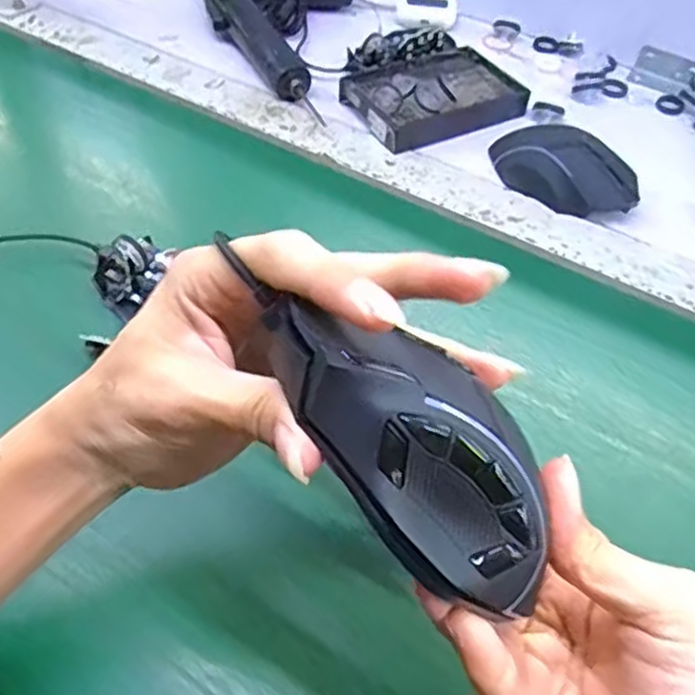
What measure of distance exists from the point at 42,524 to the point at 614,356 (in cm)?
33.6

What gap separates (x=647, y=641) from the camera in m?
0.21

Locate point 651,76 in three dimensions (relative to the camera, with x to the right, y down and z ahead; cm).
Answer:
(27.9, -24.8, 65.0)

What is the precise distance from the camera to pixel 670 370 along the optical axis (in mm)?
435

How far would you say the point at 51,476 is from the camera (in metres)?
0.25

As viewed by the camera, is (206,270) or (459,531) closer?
(459,531)

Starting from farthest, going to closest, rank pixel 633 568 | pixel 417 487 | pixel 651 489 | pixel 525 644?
pixel 651 489 → pixel 525 644 → pixel 633 568 → pixel 417 487

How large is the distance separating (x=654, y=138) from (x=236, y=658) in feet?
1.67

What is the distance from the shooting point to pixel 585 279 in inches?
19.13

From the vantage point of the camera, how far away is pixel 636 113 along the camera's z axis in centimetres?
61.3

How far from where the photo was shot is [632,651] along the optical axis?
0.700ft

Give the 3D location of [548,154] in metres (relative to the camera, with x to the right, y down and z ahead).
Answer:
(0.147, -0.141, 0.517)

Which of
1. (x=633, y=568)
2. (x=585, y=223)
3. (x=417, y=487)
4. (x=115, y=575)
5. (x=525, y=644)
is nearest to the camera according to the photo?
(x=417, y=487)

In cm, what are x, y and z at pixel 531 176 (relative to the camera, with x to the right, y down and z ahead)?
(13.6, -12.6, 52.5)

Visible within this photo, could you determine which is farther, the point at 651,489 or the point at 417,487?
the point at 651,489

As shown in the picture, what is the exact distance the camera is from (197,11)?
2.281ft

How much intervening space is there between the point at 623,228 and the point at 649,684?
37.5cm

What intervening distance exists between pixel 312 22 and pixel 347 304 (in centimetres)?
59.5

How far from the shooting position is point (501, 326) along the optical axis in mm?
445

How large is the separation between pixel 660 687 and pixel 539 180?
389 mm

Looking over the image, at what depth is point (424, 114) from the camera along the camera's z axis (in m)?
0.57

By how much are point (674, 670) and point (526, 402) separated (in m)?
0.21

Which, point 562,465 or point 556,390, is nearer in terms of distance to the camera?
point 562,465
